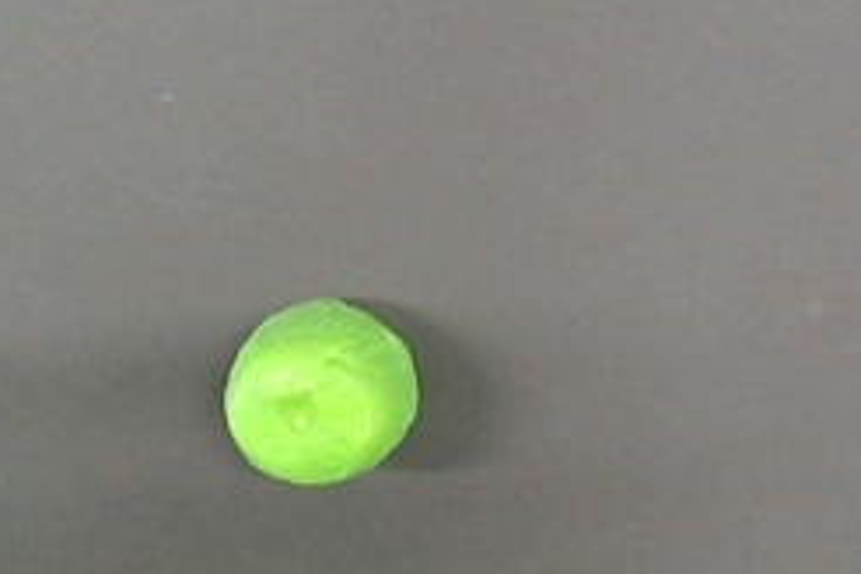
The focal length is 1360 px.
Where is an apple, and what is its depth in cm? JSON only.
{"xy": [320, 386], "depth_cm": 53.9}
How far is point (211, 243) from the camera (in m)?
0.588
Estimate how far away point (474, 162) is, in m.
0.578
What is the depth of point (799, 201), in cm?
57.8
